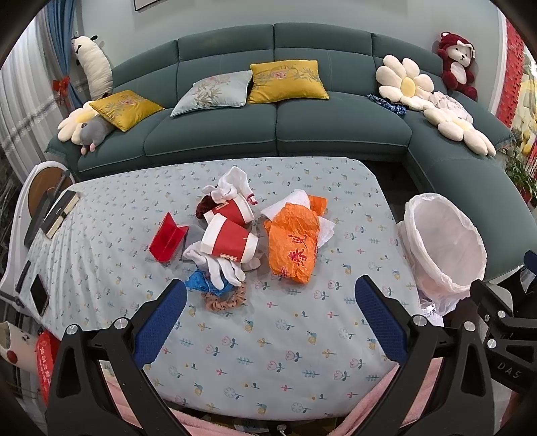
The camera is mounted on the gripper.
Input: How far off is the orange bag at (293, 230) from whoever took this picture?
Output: 0.353 m
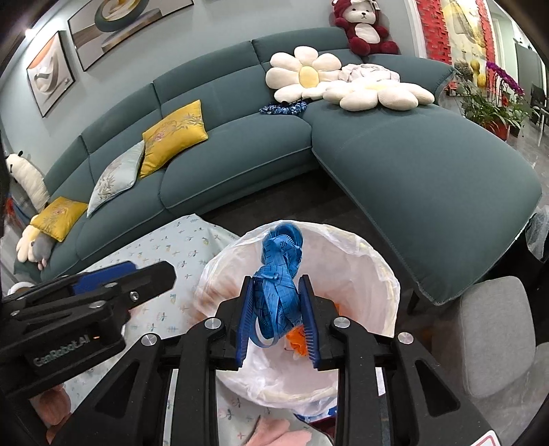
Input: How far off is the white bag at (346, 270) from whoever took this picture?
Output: 0.321 m
